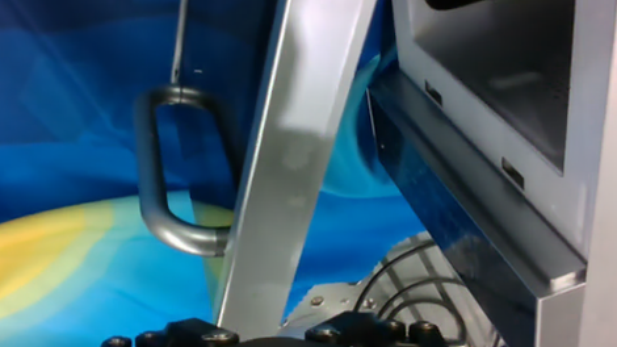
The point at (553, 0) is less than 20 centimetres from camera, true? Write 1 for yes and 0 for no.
0

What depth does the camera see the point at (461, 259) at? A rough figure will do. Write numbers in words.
Forty centimetres.

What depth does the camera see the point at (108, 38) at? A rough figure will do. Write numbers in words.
Forty-three centimetres.

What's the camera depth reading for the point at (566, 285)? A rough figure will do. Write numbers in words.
Thirty centimetres.

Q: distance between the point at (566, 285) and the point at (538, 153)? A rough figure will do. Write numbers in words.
Seven centimetres.

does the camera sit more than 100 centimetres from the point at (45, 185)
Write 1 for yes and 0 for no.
0

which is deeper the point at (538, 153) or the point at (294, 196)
The point at (538, 153).

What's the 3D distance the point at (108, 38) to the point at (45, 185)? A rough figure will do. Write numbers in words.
Fourteen centimetres.

